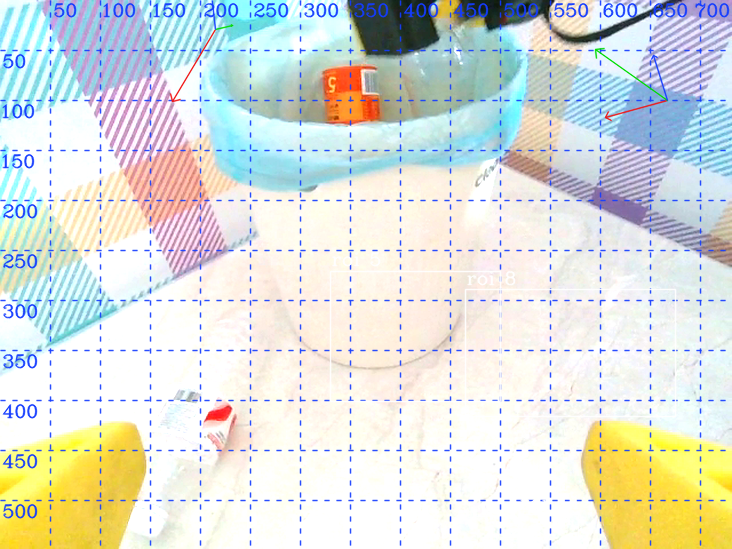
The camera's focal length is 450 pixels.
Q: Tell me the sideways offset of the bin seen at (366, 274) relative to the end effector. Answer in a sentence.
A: The horizontal offset in the image from the tool tip to the bin seen at (366, 274) is 6 millimetres right.
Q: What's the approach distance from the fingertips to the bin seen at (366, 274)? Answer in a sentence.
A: Along the tool axis, the bin seen at (366, 274) sits beyond the tool tip by 277 millimetres.
